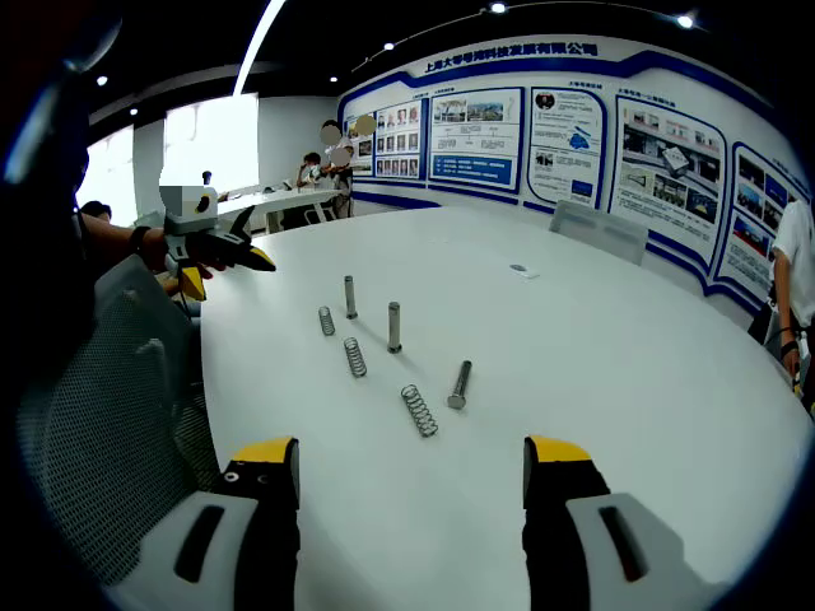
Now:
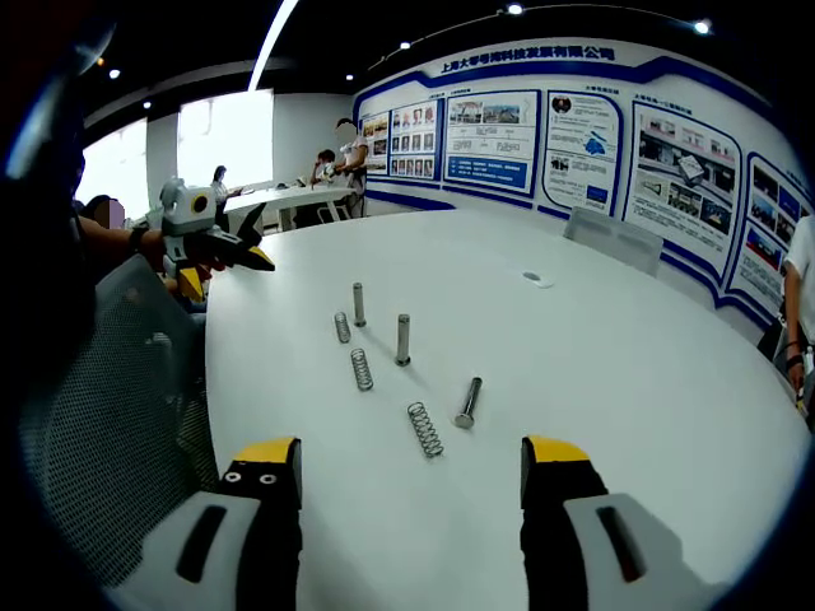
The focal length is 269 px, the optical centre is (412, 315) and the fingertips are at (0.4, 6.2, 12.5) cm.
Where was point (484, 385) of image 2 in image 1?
[474, 368]
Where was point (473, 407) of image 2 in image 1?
[464, 389]
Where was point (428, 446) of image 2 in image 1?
[422, 426]
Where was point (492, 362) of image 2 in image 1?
[481, 347]
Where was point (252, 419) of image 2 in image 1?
[251, 418]
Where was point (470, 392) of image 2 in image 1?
[461, 374]
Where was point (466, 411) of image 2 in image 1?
[458, 392]
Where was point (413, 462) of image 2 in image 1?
[408, 443]
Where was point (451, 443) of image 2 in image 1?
[445, 424]
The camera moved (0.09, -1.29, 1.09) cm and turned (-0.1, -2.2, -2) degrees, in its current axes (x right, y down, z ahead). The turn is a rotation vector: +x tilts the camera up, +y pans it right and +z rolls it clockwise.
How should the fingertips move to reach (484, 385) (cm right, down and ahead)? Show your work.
Match in image 1: (474, 368)
Lens distortion: small
Without the rotation = (474, 368) rotated by (0.1, 2.2, 2) degrees = (483, 370)
Disparity in y = 370 - 385 = -15 px
Pixels from centre = 370 - 315 = 55 px
Depth = (focal length * move down - pixels from centre * move ahead) / disparity = (269 * (-1.29) - 55 * 1.09) / (-15) = (-347.01 - 59.95) / (-15) = -406.96 / (-15) = 27.1 cm
Right of the camera: about 7.6 cm
Down from the camera: about 7.4 cm
From the fingertips = (right, down, depth) - fingertips = (7.6, 7.4, 27.1) - (0.4, 6.2, 12.5) = (7.2, 1.2, 14.6) cm
If I closed now, would that point be between the fingertips? no
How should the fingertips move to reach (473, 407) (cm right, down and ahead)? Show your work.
Match in image 1: (464, 389)
Lens distortion: too large to triangulate
Depth by eye: about 23.2 cm
Right of the camera: about 5.5 cm
Down from the camera: about 8.5 cm
From the fingertips = (right, down, depth) - fingertips = (5.5, 8.5, 23.2) - (0.4, 6.2, 12.5) = (5.1, 2.3, 10.7) cm
If I closed now, would that point be between the fingertips? no
